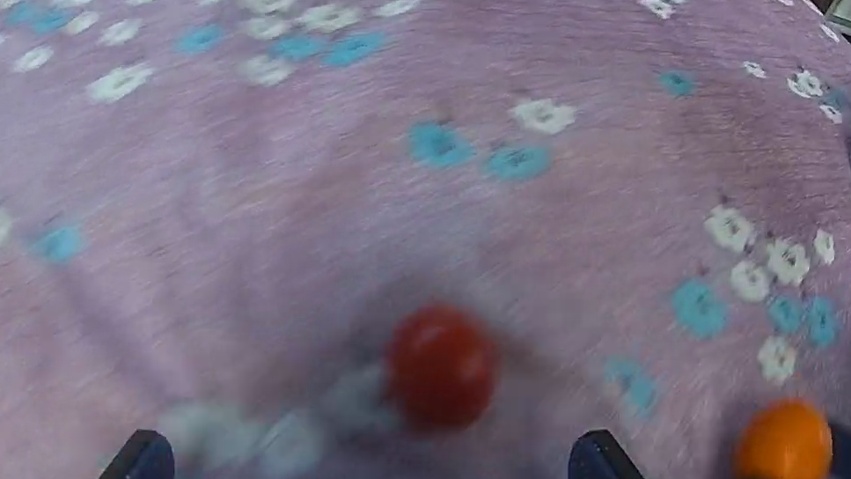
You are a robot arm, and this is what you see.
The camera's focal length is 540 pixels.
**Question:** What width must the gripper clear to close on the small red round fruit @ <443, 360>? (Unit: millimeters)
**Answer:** Approx. 28 mm.

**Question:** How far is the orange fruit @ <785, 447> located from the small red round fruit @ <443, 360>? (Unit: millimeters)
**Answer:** Approx. 105 mm.

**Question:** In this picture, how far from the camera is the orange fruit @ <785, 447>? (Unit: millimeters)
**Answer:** Approx. 115 mm.

